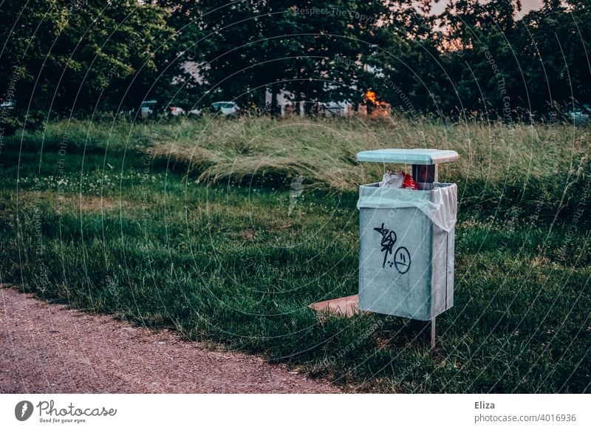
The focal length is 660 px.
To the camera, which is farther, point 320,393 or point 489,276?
point 489,276

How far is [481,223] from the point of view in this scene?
7914 millimetres

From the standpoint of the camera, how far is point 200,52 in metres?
22.2

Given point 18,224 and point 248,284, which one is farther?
point 18,224

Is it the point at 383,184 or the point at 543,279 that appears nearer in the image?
the point at 383,184

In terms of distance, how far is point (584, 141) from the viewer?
9125 millimetres

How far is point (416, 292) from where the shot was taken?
4.12 meters

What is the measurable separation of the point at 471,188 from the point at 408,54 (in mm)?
14179

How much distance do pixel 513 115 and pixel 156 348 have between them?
16102 mm

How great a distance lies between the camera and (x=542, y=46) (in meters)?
15.6

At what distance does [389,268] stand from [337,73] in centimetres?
2044

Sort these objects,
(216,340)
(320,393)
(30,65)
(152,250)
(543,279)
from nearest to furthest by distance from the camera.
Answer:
(320,393) → (216,340) → (543,279) → (152,250) → (30,65)

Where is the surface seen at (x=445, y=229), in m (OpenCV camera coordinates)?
(0.94, 0.09, 4.13)

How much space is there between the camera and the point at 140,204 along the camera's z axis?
31.2ft

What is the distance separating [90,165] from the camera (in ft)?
47.4

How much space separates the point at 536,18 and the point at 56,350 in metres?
13.0

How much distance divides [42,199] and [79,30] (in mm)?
5292

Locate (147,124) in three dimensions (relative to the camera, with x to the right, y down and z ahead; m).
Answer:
(-4.56, -2.79, 20.30)

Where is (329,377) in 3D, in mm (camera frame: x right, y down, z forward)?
(202, 975, 3961)

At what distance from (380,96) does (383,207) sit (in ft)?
65.9

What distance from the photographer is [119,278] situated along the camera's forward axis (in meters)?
5.79

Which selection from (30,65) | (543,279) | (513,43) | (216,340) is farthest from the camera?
(513,43)

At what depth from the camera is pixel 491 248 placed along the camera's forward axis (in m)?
6.72
